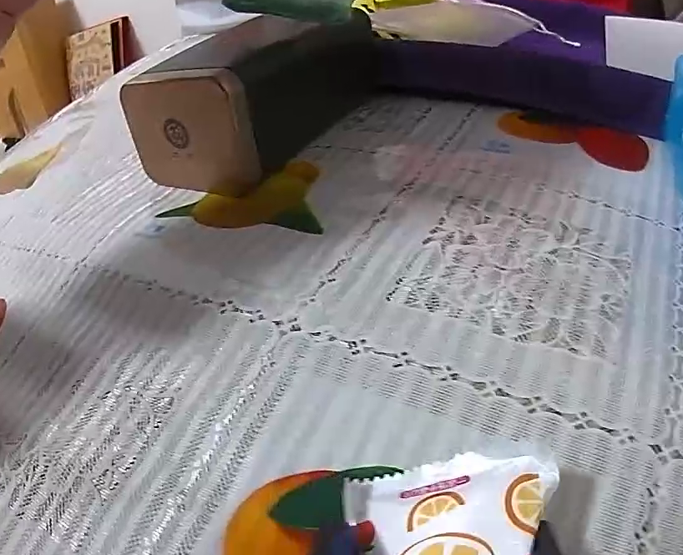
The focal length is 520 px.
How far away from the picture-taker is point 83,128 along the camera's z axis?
38.3cm

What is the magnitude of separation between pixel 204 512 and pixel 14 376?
117 mm

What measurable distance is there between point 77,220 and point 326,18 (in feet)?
0.54

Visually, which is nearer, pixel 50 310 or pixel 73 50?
pixel 50 310

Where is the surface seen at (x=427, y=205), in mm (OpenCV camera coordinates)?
(35, -31, 212)

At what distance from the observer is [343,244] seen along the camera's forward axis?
0.20 meters

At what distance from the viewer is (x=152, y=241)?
0.23 meters

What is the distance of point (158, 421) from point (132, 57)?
2.937 ft

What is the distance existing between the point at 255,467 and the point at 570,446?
0.286 feet

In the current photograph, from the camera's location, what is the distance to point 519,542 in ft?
0.30

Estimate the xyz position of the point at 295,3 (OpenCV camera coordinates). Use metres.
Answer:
(-0.027, -0.133, 0.223)

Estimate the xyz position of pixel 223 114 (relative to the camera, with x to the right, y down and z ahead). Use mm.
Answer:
(-53, -73, 215)

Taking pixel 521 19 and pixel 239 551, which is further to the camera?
pixel 521 19

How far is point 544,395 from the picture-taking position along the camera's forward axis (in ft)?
0.44

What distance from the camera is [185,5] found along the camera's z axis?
0.55 meters

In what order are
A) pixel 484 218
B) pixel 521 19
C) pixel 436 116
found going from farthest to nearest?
pixel 521 19 → pixel 436 116 → pixel 484 218

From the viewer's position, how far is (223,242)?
0.21 metres

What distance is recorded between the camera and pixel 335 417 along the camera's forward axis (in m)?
0.14

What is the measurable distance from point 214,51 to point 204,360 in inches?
6.28

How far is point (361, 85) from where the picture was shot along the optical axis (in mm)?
289

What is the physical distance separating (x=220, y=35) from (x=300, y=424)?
0.23 metres

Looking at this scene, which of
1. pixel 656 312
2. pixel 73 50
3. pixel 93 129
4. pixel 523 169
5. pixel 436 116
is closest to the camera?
pixel 656 312

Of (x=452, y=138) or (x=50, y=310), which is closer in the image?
(x=50, y=310)
